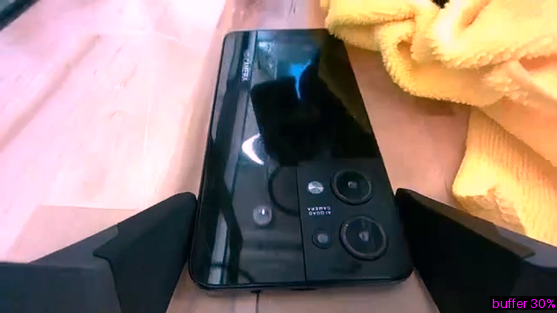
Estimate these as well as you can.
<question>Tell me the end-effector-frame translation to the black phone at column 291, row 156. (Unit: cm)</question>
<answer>Left by 0.5 cm, then up by 2.0 cm, then back by 0.0 cm.</answer>
